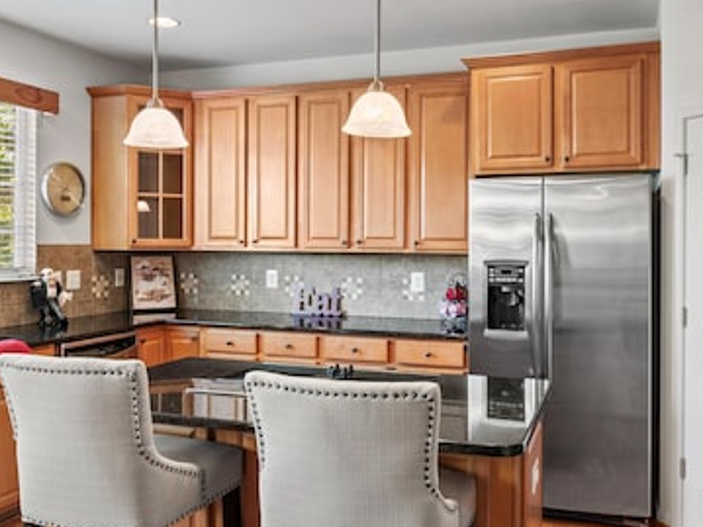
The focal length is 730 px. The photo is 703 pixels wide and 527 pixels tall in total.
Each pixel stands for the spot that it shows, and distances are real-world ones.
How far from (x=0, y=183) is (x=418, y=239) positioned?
248 cm

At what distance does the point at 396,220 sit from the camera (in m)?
4.56

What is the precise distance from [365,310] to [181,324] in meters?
1.21

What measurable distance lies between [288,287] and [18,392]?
3.24 m

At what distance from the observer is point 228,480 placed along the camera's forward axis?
7.18 feet

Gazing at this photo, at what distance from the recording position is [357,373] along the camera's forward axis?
2.66 meters

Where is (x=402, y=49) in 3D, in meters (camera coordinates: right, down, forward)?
(0.34, -1.38, 4.82)

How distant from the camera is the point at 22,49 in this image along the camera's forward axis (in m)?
4.51

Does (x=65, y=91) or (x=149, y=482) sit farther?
(x=65, y=91)

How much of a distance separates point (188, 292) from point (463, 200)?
2.27 meters

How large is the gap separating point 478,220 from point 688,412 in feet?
4.71

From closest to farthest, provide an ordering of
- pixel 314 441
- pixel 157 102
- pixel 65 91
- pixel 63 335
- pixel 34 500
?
pixel 314 441
pixel 34 500
pixel 157 102
pixel 63 335
pixel 65 91

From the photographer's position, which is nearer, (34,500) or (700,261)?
(34,500)

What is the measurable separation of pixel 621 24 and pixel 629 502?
2.66m

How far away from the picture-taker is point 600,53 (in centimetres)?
384

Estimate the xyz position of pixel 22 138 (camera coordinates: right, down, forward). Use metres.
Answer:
(-1.96, -0.74, 4.57)

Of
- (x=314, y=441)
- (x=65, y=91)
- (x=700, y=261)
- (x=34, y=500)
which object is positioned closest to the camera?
(x=314, y=441)

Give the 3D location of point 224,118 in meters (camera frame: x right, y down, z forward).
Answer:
(-0.84, -0.97, 5.03)

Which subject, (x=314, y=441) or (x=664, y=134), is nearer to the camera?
(x=314, y=441)

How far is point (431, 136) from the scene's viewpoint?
4.45 metres

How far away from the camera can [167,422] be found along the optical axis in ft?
6.93

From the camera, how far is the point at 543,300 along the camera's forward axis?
149 inches

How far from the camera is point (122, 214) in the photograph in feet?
16.2
